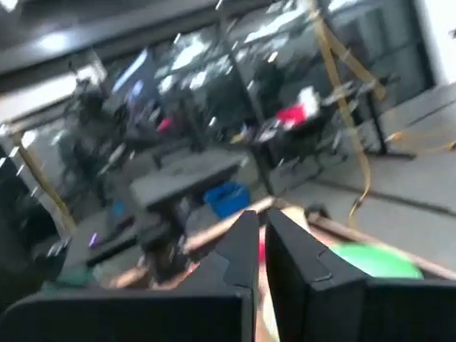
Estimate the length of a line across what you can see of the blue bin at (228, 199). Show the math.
Actual size ~ 44.7 cm
Edge pixels: (211, 206), (248, 188)
Size in pixels = sqrt((248 - 211)**2 + (206 - 188)**2) = 41 px
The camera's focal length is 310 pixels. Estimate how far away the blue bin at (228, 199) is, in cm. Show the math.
Depth = focal length * actual size / size in pixels = 310 * 44.7 / 41 = 338.0 cm
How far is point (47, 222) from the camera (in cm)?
336.8
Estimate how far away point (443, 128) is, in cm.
340.0
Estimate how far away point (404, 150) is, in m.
3.321
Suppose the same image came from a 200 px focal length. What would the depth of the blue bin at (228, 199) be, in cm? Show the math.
Depth = focal length * actual size / size in pixels = 200 * 44.7 / 41 = 218.0 cm
